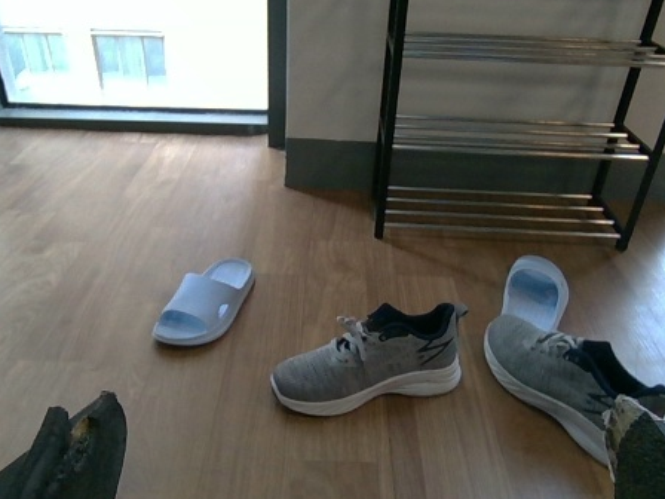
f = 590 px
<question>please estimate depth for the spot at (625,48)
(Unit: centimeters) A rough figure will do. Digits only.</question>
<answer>121</answer>
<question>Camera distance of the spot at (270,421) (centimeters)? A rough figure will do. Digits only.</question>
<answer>74</answer>
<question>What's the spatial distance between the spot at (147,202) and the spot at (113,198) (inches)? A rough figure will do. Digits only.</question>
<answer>3</answer>
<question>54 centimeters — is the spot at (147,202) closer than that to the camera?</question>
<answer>no</answer>
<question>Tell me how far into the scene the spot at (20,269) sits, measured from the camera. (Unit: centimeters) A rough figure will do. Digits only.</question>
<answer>103</answer>
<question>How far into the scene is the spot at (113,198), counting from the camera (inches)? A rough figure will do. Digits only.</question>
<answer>52</answer>
